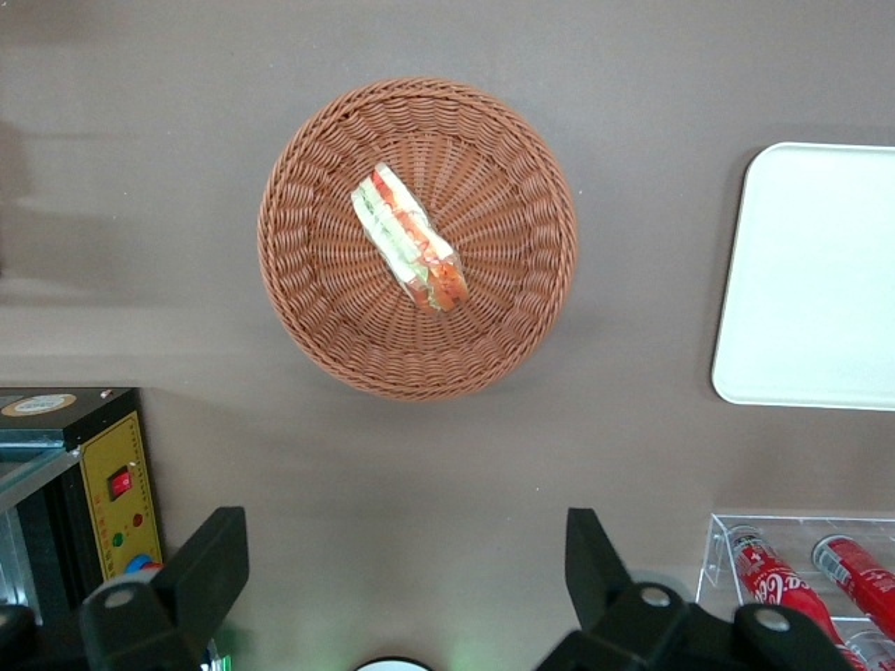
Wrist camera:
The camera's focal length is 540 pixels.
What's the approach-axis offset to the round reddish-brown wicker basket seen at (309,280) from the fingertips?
Approximately 393 millimetres.
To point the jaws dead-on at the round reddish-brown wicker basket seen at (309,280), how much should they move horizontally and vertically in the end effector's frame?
127 millimetres left / 51 millimetres up.
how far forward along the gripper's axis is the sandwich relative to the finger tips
Approximately 301 millimetres.
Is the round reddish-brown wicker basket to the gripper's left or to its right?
Left.
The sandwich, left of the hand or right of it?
Left.
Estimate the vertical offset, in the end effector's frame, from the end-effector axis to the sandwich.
90 millimetres up.
